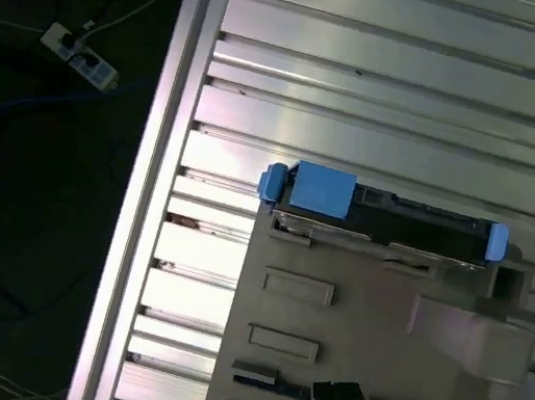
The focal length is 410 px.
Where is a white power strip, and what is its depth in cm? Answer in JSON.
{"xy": [102, 75], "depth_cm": 115.3}
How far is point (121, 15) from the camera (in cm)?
117.5
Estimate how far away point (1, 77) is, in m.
1.16
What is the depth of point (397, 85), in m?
0.35
